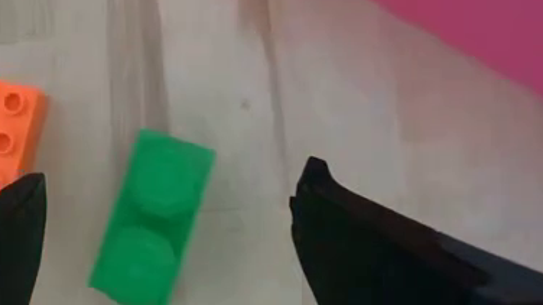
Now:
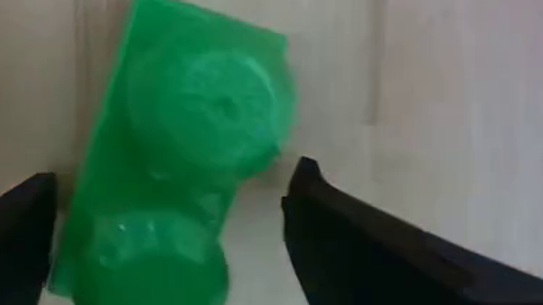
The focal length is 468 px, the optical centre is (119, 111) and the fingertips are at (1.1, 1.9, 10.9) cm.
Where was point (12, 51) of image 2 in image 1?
[81, 166]
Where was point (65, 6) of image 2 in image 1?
[108, 142]
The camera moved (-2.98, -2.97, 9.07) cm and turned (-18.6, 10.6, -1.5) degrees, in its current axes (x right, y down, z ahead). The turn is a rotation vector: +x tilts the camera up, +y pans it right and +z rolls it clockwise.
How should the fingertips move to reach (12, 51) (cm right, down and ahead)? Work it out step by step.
Match in image 1: (81, 166)
Lens distortion: small
With the camera's turn undone = (81, 166) rotated by (18.6, -10.6, 1.5) degrees = (-10, 9)
Shift in y = 9 - 51 = -42 px
Pixels from centre = 9 - 111 = -102 px
Depth = (focal length * move down - pixels from centre * move ahead) / shift = (468 * (-2.97) - (-102) * 9.07) / (-42) = (-1389.96 - (-925.14)) / (-42) = -464.82 / (-42) = 11.1 cm
Right of the camera = (x - centre x) * depth / focal length = (12 - 119) * 11.1 / 468 = -2.5 cm
Down from the camera = (y - centre y) * depth / focal length = (51 - 111) * 11.1 / 468 = -1.4 cm
From the fingertips = (right, down, depth) - fingertips = (-2.5, -1.4, 11.1) - (1.1, 1.9, 10.9) = (-3.6, -3.3, 0.2) cm
Between the fingers? no
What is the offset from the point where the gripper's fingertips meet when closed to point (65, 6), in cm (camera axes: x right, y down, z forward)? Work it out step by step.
Match in image 1: (108, 142)
Lens distortion: small
With the camera's turn undone = (108, 142) rotated by (18.6, -10.6, 1.5) degrees = (19, -16)
Shift in x = 19 - 65 = -46 px
Pixels from centre = 19 - 119 = -100 px
Depth = (focal length * move right - pixels from centre * move ahead) / shift = (468 * (-2.98) - (-100) * 9.07) / (-46) = (-1394.64 - (-907)) / (-46) = -487.64 / (-46) = 10.6 cm
Right of the camera = (x - centre x) * depth / focal length = (65 - 119) * 10.6 / 468 = -1.2 cm
Down from the camera = (y - centre y) * depth / focal length = (6 - 111) * 10.6 / 468 = -2.4 cm
From the fingertips = (right, down, depth) - fingertips = (-1.2, -2.4, 10.6) - (1.1, 1.9, 10.9) = (-2.3, -4.3, -0.3) cm
Between the fingers? no
